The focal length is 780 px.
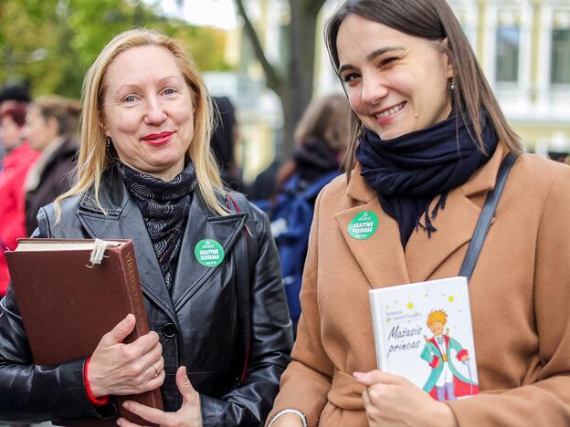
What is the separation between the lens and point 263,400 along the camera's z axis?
2.45 meters

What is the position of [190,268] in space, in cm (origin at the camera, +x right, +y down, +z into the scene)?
(-30, 17, 245)

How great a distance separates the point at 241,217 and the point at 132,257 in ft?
1.86

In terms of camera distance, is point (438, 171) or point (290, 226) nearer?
point (438, 171)

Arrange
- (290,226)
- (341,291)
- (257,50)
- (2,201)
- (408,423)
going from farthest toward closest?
(257,50), (2,201), (290,226), (341,291), (408,423)

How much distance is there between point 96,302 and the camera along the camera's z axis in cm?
209

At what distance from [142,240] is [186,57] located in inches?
26.2

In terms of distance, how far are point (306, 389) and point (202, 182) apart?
2.62 feet

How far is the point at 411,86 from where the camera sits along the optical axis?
2.05 meters

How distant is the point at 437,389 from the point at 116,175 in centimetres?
130

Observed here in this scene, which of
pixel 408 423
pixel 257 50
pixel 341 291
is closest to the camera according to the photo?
pixel 408 423

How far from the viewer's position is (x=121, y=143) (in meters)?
2.50

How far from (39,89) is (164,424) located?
99.9ft

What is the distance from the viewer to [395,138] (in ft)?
6.86

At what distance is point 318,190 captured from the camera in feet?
14.7

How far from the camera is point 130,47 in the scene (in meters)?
2.52

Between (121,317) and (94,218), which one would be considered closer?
(121,317)

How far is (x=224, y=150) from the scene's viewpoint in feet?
16.6

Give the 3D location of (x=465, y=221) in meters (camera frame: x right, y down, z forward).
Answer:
(0.47, 0.02, 2.02)

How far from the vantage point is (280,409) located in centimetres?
224

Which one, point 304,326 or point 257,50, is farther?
point 257,50

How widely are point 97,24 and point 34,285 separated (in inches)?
550

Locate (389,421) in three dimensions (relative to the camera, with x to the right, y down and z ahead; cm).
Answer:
(25, 49, 183)
